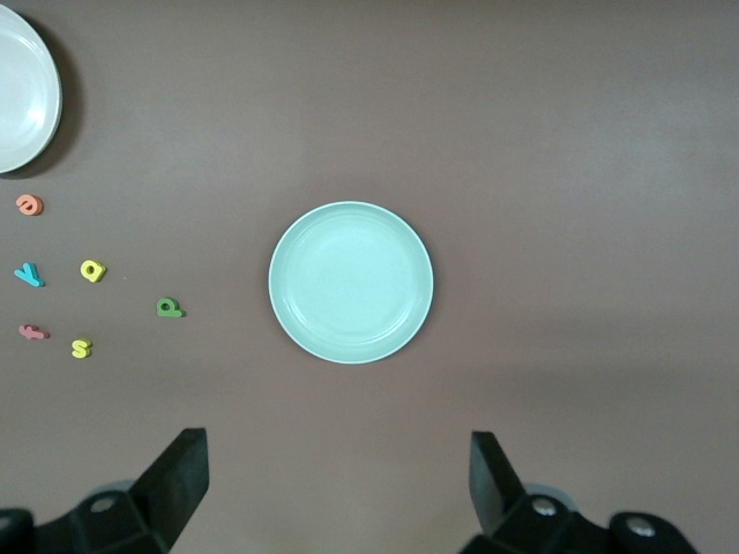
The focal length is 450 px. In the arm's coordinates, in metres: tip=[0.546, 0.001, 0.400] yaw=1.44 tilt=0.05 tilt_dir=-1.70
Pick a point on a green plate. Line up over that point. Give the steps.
Green plate: pixel (350, 268)
Going straight down, the gripper lands at: (376, 290)
Error right in the picture ≈ -0.033 m
Error up in the picture ≈ 0.027 m
Picture right, in the arm's axes = (cos(yaw), sin(yaw)) = (cos(1.44), sin(1.44)) = (0.130, 0.991)
Picture up, in the arm's axes = (-sin(yaw), cos(yaw)) = (-0.991, 0.130)
Move = error right × picture right + error up × picture up = -0.033 × (0.130, 0.991) + 0.027 × (-0.991, 0.130) = (-0.031, -0.029) m
New position = tip + move = (0.546, 0.001) + (-0.031, -0.029) = (0.515, -0.028) m
Length of the move = √((-0.031)² + (-0.029)²) = 0.042 m
Lined up to begin with (within 0.02 m)? 0.042 ≥ 0.02, so no
